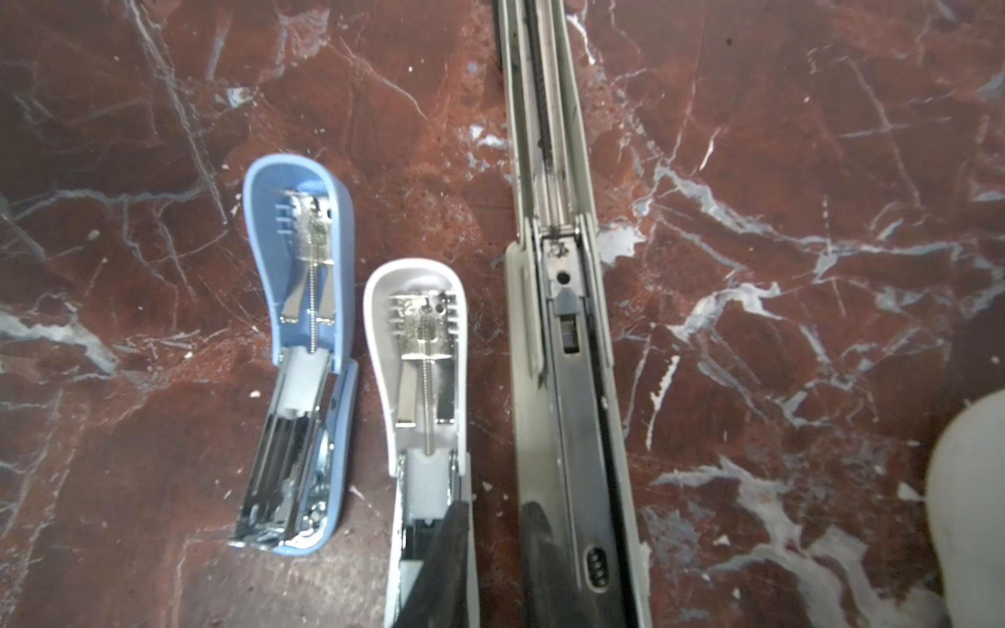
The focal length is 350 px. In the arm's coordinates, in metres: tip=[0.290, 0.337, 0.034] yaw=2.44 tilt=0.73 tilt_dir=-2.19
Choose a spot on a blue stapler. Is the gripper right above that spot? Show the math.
Blue stapler: at (298, 205)
Going straight down, the gripper lands at: (491, 499)
Offset right in the image ≈ -0.052 m
Offset up in the image ≈ 0.080 m
Image right, in the arm's axes = (cos(yaw), sin(yaw)) = (cos(2.44), sin(2.44)) = (-0.764, 0.645)
Image up, in the arm's axes = (-sin(yaw), cos(yaw)) = (-0.645, -0.764)
Move = offset right · image right + offset up · image up = -0.052 · (-0.764, 0.645) + 0.080 · (-0.645, -0.764) = (-0.012, -0.095) m
New position = tip + move = (0.290, 0.337) + (-0.012, -0.095) = (0.278, 0.242) m
Length of the move = √((-0.012)² + (-0.095)²) = 0.096 m
Lined up (within 0.02 m)? 0.096 ≥ 0.02, so no
